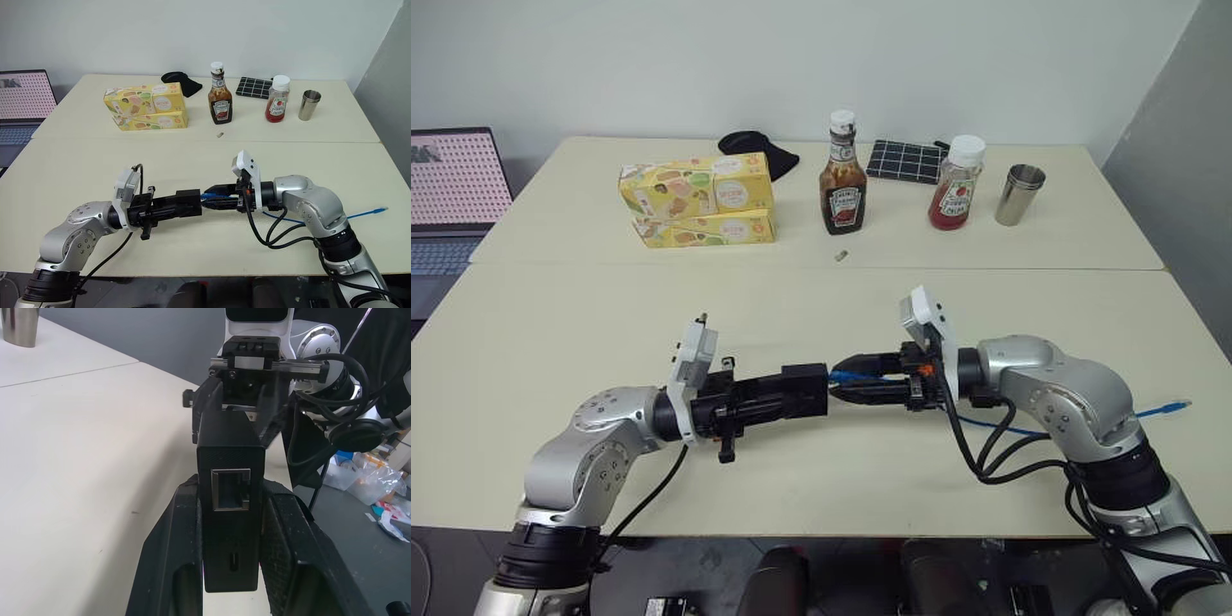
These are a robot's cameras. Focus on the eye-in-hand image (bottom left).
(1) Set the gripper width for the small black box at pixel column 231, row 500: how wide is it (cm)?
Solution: 1.8
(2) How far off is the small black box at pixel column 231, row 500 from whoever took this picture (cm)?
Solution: 7.8
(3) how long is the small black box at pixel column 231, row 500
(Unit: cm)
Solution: 7.1
